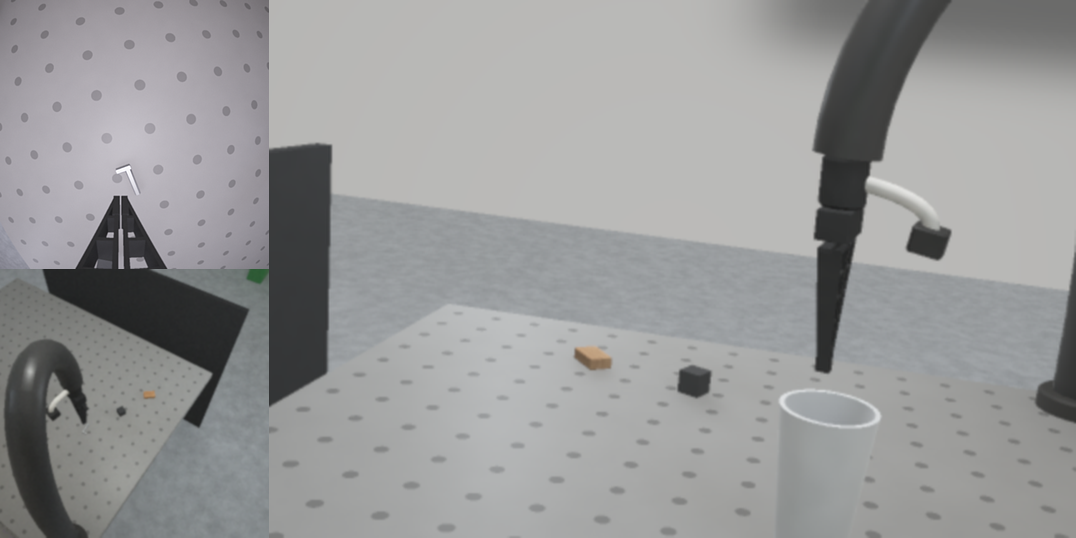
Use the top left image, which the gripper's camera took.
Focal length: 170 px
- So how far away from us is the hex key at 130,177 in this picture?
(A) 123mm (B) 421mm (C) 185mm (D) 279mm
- C
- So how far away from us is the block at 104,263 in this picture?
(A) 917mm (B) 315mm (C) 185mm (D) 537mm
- C
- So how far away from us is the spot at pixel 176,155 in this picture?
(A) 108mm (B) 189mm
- B
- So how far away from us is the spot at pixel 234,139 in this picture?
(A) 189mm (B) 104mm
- A
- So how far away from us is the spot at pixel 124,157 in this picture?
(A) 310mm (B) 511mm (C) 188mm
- C
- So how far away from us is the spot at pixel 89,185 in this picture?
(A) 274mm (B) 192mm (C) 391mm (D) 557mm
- B
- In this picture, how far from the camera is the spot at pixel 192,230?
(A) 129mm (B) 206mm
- B
